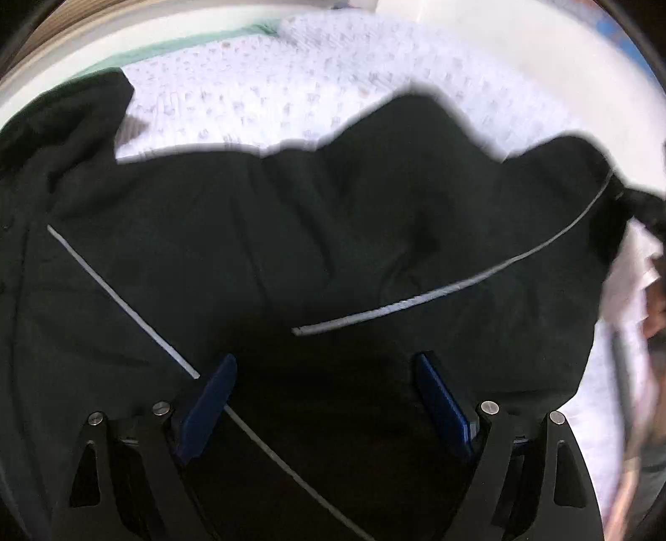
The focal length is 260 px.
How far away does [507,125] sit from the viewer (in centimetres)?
23.6

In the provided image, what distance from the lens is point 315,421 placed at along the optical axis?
11.0 cm

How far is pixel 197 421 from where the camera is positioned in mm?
67

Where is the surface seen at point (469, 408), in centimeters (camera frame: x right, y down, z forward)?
(4.7, 4.6, 7.0)

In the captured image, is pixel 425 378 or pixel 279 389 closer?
pixel 425 378

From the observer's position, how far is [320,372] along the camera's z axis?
12.8cm

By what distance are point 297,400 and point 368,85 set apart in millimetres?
399

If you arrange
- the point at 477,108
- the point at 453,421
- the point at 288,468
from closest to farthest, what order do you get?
the point at 453,421 → the point at 288,468 → the point at 477,108

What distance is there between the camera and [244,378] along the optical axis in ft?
0.388

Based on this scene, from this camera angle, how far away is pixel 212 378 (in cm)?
8.2

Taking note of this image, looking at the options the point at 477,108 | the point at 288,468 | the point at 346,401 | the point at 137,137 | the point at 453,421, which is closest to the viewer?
the point at 453,421

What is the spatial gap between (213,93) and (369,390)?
352mm

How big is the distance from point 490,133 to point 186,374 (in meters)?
0.377

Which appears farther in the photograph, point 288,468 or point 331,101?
point 331,101

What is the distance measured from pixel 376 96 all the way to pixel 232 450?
402mm

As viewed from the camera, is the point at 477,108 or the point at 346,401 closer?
the point at 346,401

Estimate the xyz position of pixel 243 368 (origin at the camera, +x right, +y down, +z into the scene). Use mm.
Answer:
(-46, 50, 121)

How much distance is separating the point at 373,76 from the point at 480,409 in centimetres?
42.1

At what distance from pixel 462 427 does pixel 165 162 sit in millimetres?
218

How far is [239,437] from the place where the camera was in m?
0.099

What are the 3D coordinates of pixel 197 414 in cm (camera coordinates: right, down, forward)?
(-4.5, 4.7, 6.7)

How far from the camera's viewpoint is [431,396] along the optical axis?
0.089m

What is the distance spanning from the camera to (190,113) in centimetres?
21.0
